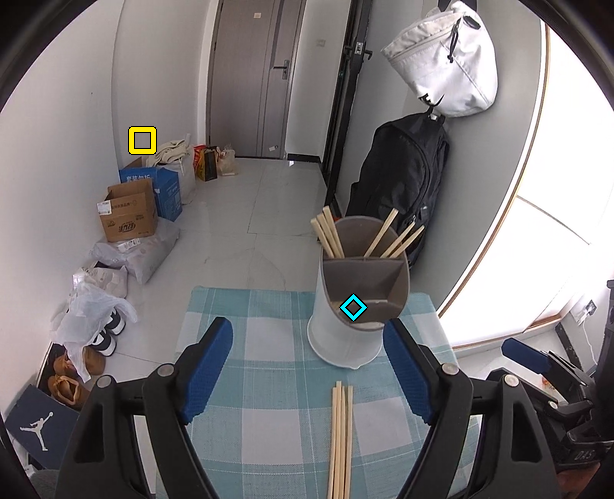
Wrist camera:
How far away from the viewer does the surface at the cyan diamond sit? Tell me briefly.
About 25.9 cm.
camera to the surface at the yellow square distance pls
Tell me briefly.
Its depth is about 107.9 cm.
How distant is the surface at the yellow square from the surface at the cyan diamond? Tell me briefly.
That's roughly 158.8 cm.
